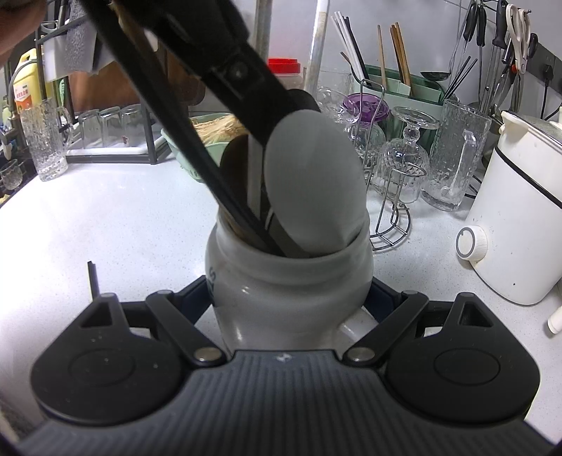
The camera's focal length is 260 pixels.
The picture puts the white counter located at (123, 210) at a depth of 12.0 inches.
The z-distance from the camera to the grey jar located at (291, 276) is 3.0 inches.
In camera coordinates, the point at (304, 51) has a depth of 16.4 inches.
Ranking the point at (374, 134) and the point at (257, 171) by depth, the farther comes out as the point at (374, 134).
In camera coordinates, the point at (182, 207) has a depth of 12.5 inches.
